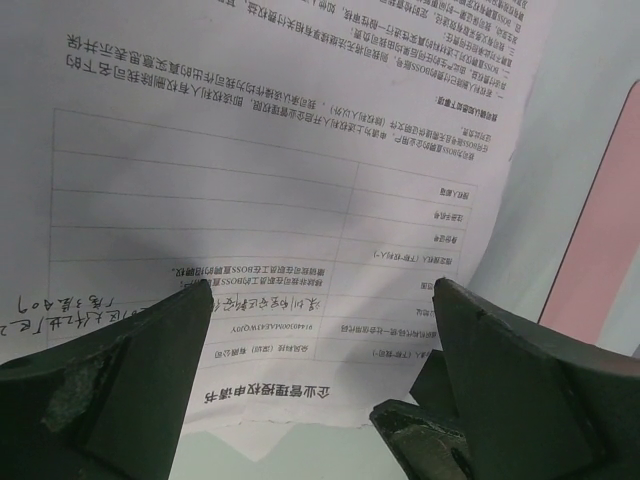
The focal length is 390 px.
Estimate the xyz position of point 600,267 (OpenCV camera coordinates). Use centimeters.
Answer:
(26.2, 2.8, 38.8)

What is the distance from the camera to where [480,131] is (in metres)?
0.215

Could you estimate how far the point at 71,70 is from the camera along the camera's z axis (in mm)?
108

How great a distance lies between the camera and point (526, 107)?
236mm

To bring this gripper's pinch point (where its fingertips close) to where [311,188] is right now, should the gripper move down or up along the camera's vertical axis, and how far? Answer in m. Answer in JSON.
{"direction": "up", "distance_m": 0.039}

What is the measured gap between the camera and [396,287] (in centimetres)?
21.2

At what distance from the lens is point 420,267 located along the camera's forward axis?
0.714 feet

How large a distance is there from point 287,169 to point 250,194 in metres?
0.018

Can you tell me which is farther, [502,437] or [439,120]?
[439,120]

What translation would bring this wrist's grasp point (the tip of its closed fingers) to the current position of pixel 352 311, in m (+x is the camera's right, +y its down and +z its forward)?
(0.012, 0.019, 0.053)

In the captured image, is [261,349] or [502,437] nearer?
[502,437]

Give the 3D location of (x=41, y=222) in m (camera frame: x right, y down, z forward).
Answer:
(-0.087, -0.005, 0.116)

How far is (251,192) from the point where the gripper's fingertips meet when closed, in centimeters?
4.6

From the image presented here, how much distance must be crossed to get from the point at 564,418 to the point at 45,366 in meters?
0.094

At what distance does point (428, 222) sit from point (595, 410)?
15.5cm

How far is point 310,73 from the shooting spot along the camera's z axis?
5.85 inches

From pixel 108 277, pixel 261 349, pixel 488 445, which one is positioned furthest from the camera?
pixel 261 349

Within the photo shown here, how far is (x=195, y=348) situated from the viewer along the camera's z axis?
0.135m

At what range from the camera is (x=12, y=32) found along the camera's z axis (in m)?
0.100

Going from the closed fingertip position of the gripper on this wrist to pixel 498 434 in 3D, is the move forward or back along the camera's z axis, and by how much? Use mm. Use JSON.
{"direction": "back", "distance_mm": 53}

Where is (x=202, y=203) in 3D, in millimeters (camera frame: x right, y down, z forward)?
(-47, -13, 142)

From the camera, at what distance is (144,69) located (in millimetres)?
118

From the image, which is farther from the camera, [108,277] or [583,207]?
[583,207]

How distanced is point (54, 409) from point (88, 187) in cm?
7.6

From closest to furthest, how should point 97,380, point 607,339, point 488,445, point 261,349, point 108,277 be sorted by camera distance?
point 97,380
point 488,445
point 108,277
point 261,349
point 607,339

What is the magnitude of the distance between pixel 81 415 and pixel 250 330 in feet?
0.336

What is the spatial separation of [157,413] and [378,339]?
0.443 ft
